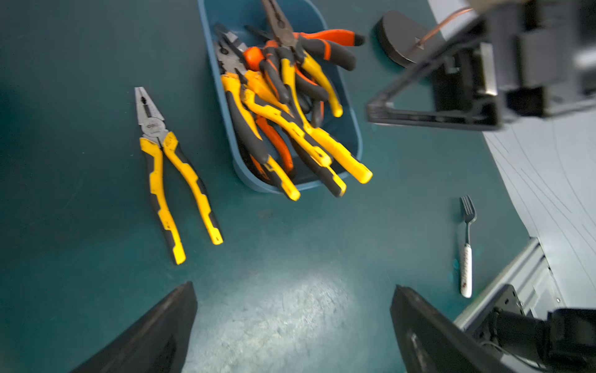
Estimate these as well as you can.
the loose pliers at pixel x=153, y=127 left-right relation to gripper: left
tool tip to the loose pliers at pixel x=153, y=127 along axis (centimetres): 15.5
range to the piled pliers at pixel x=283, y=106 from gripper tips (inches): 7.1
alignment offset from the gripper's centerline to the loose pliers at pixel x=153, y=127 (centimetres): left: 14.7, up: 3.5
